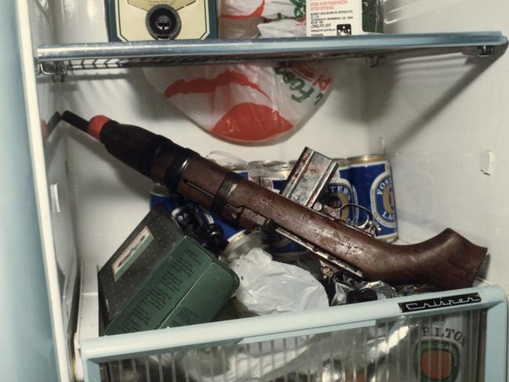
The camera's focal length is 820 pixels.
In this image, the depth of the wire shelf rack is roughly 0.918 meters.
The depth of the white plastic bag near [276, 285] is 1.032 meters.
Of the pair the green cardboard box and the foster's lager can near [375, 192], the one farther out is the foster's lager can.
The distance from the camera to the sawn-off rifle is 1.043 meters.
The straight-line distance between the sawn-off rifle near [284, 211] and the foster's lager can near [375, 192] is 0.199 meters.
